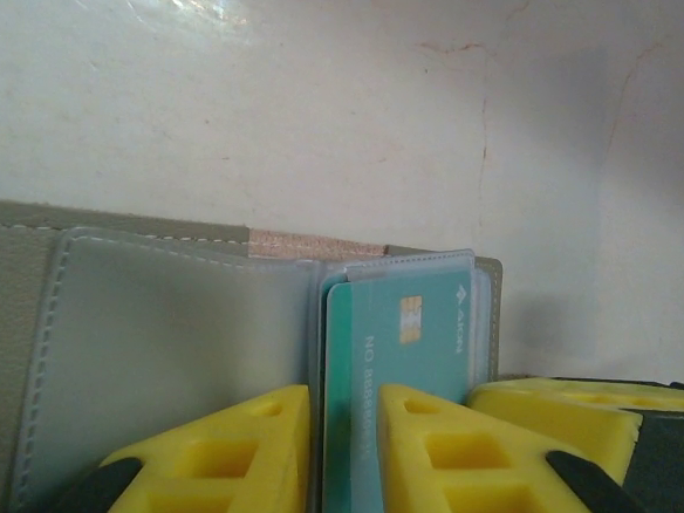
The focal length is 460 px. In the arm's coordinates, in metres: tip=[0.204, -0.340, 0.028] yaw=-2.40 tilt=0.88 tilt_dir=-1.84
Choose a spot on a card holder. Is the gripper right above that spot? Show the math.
Card holder: pixel (158, 342)
Going straight down, the gripper lands at: (337, 405)
Error right in the picture ~ -0.033 m
Error up in the picture ~ 0.018 m
Picture right, in the arm's axes = (cos(yaw), sin(yaw)) = (cos(-2.40), sin(-2.40)) = (-0.737, -0.675)
Picture up, in the arm's axes = (-sin(yaw), cos(yaw)) = (0.675, -0.737)
Move = error right * picture right + error up * picture up = -0.033 * (-0.737, -0.675) + 0.018 * (0.675, -0.737) = (0.036, 0.009) m
Goal = tip + move = (0.204, -0.340) + (0.036, 0.009) = (0.240, -0.331) m
Distance to move = sqrt(0.036**2 + 0.009**2) = 0.037 m
Lined up (within 0.02 m)? 0.037 >= 0.02, so no
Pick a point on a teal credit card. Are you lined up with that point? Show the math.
Teal credit card: pixel (410, 355)
Going straight down, the gripper lands at: (337, 405)
Error right in the picture ~ 0.026 m
Error up in the picture ~ 0.005 m
Picture right, in the arm's axes = (cos(yaw), sin(yaw)) = (cos(-2.40), sin(-2.40)) = (-0.737, -0.675)
Picture up, in the arm's axes = (-sin(yaw), cos(yaw)) = (0.675, -0.737)
Move = error right * picture right + error up * picture up = 0.026 * (-0.737, -0.675) + 0.005 * (0.675, -0.737) = (-0.016, -0.021) m
Goal = tip + move = (0.204, -0.340) + (-0.016, -0.021) = (0.188, -0.361) m
Distance to move = sqrt((-0.016)**2 + (-0.021)**2) = 0.026 m
Lined up (within 0.02 m)? 0.026 >= 0.02, so no
